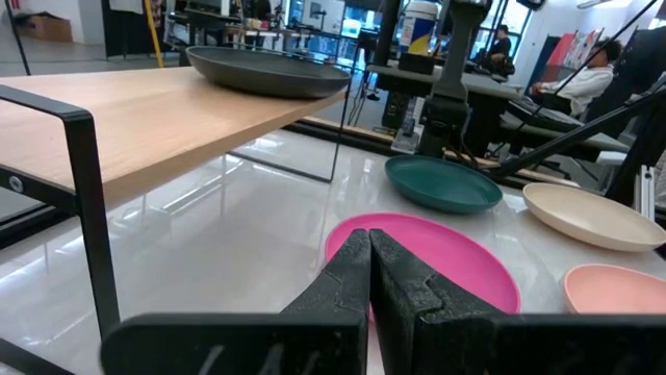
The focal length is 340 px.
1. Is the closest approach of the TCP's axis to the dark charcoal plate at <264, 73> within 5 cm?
no
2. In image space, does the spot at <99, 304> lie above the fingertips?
no
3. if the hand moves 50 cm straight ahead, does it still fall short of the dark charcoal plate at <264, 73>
no
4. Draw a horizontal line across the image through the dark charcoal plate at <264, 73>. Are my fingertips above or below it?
below
